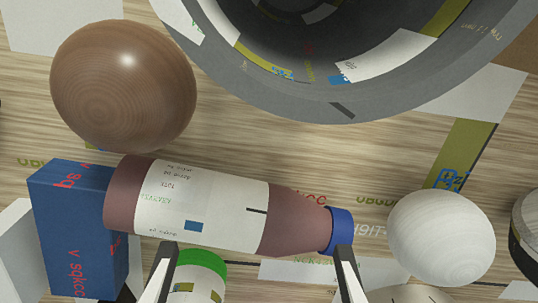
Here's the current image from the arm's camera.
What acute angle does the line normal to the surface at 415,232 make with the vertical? ~66 degrees
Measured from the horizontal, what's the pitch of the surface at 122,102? ~21 degrees
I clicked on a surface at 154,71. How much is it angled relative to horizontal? ~50 degrees
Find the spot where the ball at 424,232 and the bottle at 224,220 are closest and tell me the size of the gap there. ~2.5 cm
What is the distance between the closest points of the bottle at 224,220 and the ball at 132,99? ~1.3 cm
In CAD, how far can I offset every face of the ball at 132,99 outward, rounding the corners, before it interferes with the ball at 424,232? ~13.1 cm
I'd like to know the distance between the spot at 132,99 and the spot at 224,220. ~7.5 cm
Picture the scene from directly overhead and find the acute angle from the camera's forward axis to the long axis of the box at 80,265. ~16 degrees
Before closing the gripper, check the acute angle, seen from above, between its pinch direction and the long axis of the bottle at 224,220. ~13 degrees
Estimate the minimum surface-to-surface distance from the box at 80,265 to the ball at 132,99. ~3.5 cm
